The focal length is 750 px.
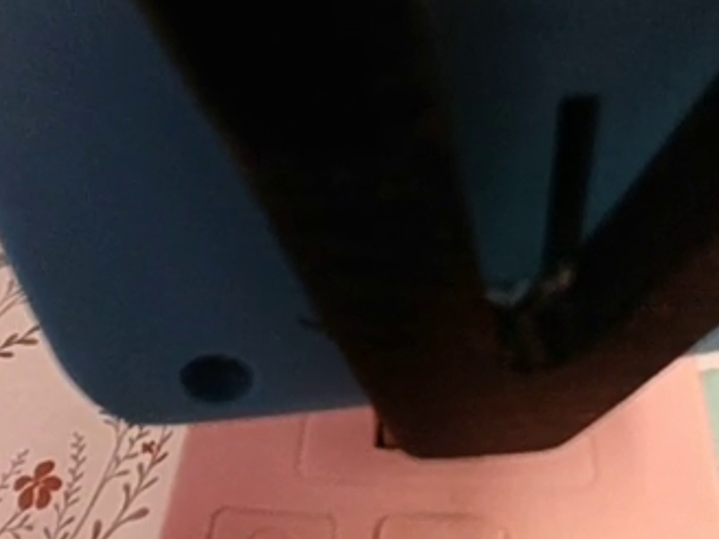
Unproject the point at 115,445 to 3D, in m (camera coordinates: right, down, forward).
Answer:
(-0.065, 0.046, 0.187)

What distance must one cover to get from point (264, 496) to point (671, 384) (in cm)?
4.5

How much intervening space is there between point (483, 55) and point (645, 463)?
0.049 m

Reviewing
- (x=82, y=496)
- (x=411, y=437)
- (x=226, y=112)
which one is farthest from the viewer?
(x=82, y=496)

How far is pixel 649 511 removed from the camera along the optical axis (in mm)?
66

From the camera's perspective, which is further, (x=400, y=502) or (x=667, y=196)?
(x=400, y=502)

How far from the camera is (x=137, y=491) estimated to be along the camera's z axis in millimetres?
177

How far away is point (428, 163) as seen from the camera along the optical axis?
35 mm

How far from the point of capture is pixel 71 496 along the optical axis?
17.7 cm

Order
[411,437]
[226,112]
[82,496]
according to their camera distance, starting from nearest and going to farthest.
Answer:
1. [226,112]
2. [411,437]
3. [82,496]

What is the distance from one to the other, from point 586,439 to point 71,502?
0.483 feet

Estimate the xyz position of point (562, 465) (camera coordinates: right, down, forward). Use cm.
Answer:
(2.0, 2.0, 7.1)

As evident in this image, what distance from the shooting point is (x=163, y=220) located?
0.150 ft

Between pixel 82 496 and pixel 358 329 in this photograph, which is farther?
pixel 82 496

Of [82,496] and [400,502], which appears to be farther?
[82,496]

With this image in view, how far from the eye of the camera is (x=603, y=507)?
0.067 meters

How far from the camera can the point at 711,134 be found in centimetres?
4.0

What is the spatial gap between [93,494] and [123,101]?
0.531 ft

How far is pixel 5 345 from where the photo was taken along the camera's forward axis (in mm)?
216

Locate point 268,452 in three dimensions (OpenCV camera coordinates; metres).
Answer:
(-0.010, 0.019, 0.077)

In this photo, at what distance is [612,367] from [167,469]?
0.503ft

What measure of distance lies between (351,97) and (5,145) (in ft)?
0.075

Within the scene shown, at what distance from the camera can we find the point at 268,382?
5.8cm
